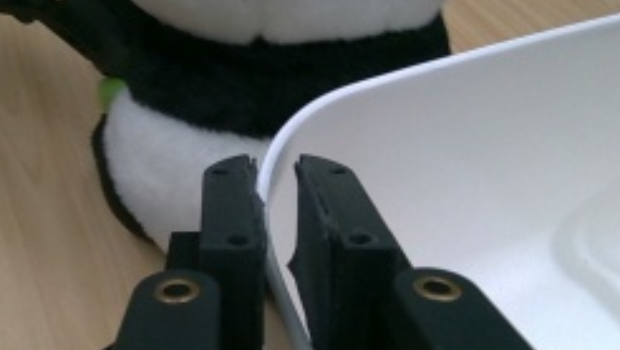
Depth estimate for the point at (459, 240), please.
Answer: ~0.236m
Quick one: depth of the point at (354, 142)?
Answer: ~0.165m
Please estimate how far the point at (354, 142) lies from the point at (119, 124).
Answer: ~0.087m
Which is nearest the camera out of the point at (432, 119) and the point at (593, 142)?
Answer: the point at (432, 119)
